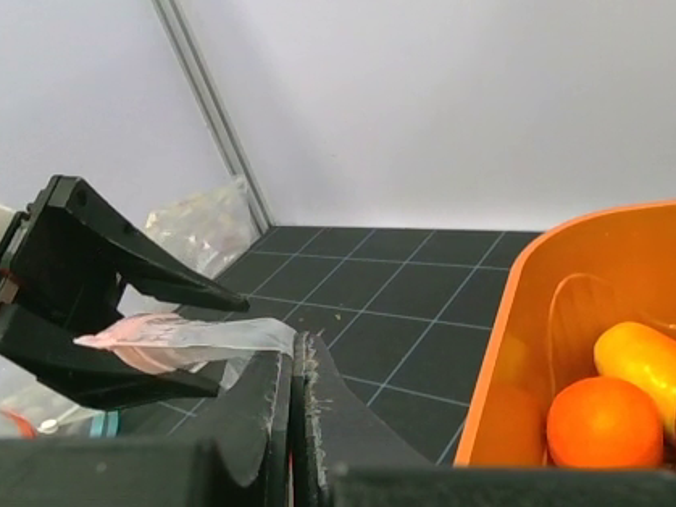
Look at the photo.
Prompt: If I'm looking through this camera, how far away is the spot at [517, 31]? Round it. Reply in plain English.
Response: It's 0.70 m away.

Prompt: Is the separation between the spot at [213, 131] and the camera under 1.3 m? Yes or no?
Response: Yes.

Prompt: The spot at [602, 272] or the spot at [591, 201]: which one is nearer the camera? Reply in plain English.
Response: That would be the spot at [602, 272].

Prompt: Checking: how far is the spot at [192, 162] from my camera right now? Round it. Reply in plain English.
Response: Approximately 1.04 m.

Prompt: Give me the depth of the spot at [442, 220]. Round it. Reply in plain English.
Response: 0.91 m.

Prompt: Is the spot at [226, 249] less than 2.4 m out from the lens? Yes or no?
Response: Yes.

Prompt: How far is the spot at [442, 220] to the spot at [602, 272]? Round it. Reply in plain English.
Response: About 0.43 m, straight-line.

